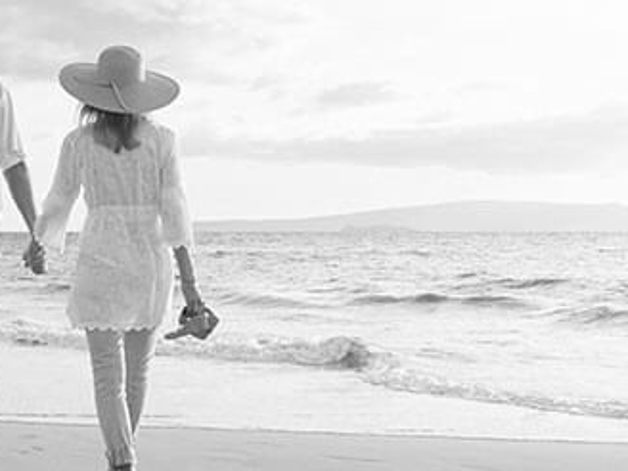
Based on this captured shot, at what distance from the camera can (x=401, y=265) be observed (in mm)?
34430

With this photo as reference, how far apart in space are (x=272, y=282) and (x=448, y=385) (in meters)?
16.8

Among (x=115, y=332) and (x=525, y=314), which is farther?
(x=525, y=314)

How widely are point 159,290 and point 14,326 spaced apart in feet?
30.0

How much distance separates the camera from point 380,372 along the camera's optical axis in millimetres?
9760

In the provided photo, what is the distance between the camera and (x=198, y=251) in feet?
139

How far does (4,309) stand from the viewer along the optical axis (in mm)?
18403

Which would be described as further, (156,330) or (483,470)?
(483,470)

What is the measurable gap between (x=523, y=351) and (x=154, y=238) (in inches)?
342

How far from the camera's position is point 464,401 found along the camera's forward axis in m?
8.38

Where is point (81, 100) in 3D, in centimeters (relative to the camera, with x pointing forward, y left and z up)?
(439, 83, 48)

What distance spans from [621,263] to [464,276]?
10402mm

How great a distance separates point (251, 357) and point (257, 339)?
129 cm

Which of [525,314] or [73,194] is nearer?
[73,194]

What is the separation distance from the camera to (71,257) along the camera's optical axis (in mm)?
38233

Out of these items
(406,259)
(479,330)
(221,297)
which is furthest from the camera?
(406,259)

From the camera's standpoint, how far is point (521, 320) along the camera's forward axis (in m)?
16.9

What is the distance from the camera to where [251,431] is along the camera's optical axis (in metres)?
6.71

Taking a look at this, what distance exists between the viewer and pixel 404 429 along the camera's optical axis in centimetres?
707

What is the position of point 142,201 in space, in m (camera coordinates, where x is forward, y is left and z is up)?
(4.42, 0.61, 0.12)

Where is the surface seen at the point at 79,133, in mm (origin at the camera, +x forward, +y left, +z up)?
(4423, 841, 367)

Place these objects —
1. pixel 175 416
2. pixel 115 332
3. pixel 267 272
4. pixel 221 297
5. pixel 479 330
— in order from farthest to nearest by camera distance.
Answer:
pixel 267 272, pixel 221 297, pixel 479 330, pixel 175 416, pixel 115 332

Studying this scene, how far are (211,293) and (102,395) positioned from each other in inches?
689
